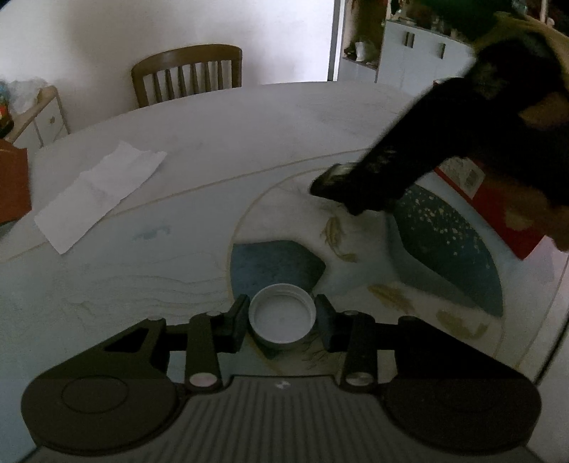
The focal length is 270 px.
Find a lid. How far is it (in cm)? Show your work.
Location: (282, 315)
Endpoints: (253, 330), (312, 298)
Size in the image = √((312 - 253)² + (330 - 298)²) = 67 px
True size ≈ 3.8 cm
Depth = focal length · true size / size in the image = 270 · 3.8 / 67 = 15.3 cm
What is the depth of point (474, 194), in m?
0.247
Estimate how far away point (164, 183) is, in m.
0.256
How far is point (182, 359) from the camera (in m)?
0.142
